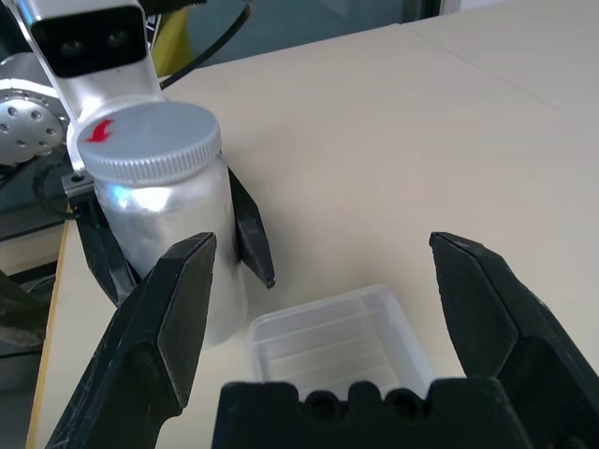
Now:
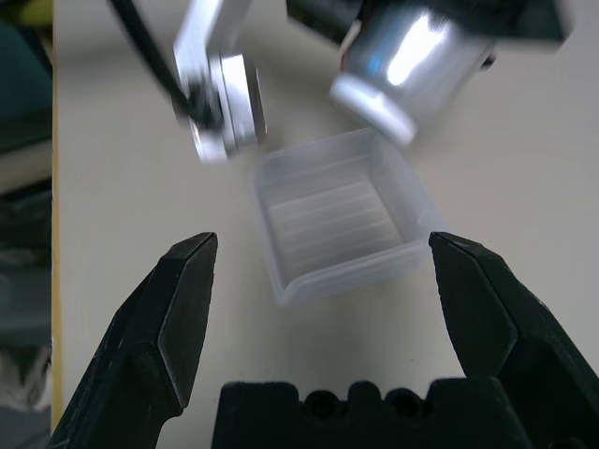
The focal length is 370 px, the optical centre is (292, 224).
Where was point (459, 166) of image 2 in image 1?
hidden
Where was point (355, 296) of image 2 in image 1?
out of view
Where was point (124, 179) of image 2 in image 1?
hidden
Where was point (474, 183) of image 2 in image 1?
hidden
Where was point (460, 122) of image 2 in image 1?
hidden
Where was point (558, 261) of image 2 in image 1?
out of view
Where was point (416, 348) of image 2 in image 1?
out of view
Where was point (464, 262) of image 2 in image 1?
on the gripper
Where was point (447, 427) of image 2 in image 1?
on the gripper
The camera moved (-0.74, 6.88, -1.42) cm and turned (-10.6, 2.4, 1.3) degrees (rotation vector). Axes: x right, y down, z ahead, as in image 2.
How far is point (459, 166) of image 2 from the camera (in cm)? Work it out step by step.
Same point in image 1: hidden, so can't triangulate
Depth by eye ≈ 28.3 cm
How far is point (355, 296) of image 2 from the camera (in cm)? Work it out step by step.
Same point in image 1: out of view, so can't triangulate
Depth by eye ≈ 23.0 cm
